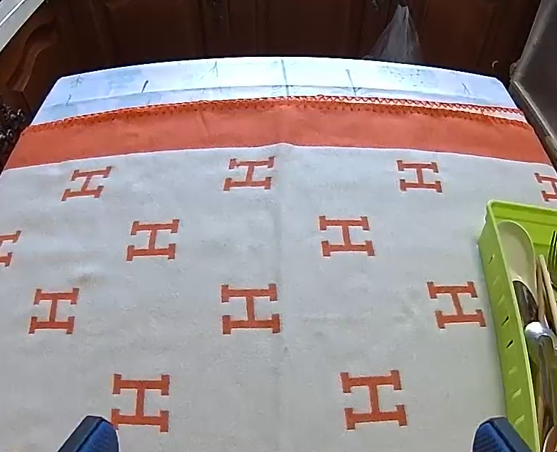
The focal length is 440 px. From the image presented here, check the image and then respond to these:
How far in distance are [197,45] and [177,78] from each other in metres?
0.462

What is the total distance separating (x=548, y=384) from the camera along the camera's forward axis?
0.916 ft

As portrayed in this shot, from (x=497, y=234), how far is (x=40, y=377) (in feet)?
1.303

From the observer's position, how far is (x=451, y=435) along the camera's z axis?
0.907 feet

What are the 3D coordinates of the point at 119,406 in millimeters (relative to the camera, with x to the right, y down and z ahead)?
(-120, 131, 291)

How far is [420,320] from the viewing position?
0.336m

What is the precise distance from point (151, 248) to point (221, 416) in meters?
0.165

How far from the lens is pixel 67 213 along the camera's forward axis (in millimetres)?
410

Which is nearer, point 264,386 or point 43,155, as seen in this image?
point 264,386

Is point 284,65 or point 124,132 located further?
point 284,65

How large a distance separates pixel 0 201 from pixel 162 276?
0.239 m

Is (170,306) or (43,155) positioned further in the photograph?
(43,155)

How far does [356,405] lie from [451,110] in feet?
1.289

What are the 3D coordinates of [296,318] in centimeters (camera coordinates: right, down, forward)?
(1.4, 7.3, 33.8)

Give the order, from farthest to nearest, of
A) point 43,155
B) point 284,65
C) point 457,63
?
point 457,63
point 284,65
point 43,155

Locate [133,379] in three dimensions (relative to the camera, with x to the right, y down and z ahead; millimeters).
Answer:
(-112, 113, 305)

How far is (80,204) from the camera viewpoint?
0.417 m

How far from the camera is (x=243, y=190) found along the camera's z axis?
422 mm

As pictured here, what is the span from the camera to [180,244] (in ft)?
1.259

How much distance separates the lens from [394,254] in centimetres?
37.7

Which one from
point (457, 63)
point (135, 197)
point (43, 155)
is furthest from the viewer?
point (457, 63)

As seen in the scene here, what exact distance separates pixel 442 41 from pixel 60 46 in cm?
87.9

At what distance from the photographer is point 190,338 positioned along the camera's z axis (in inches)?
12.89
